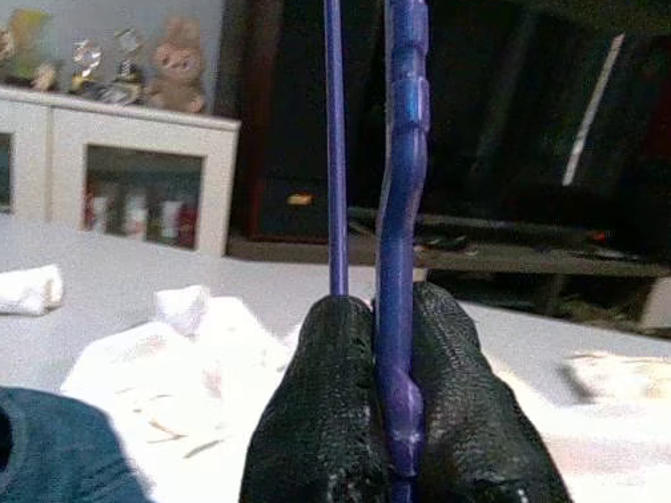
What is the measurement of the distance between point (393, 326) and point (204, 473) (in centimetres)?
29.5

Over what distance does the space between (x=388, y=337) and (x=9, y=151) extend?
1.179 m

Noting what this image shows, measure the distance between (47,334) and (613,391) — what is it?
0.539 metres

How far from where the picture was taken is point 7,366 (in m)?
0.423

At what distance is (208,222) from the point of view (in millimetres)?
1237

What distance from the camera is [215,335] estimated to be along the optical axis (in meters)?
0.450

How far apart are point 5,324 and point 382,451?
1.750 feet

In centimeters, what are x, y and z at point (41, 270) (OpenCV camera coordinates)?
(-32.2, 2.1, 58.3)

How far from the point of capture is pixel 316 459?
5.7cm

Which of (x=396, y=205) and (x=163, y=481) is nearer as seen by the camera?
(x=396, y=205)

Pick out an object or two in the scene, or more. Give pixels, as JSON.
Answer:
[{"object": "blue hanger", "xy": [401, 208]}, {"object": "counter stand white glass-front cabinets", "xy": [63, 174]}]

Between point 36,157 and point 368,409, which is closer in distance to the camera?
point 368,409

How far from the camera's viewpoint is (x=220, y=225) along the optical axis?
1249 millimetres

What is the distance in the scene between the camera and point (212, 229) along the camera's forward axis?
1244 mm

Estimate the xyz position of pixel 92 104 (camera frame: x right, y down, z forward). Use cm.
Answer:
(-49.0, -29.6, 107.8)

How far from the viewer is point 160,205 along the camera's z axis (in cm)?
122.9

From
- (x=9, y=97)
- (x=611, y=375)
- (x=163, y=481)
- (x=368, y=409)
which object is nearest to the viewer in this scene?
(x=368, y=409)

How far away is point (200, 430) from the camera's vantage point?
36.5 centimetres
